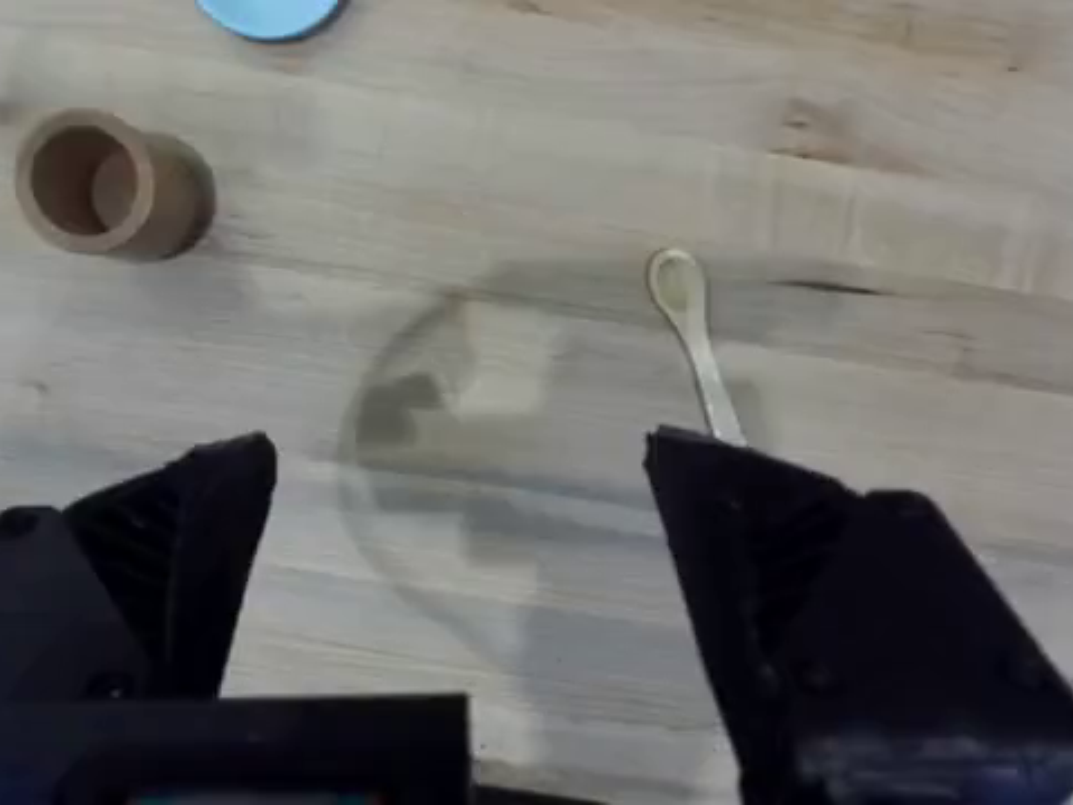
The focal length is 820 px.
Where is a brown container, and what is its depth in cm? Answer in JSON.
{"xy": [115, 182], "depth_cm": 39.3}
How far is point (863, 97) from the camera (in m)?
0.387
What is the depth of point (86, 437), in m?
0.401
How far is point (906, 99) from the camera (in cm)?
38.7
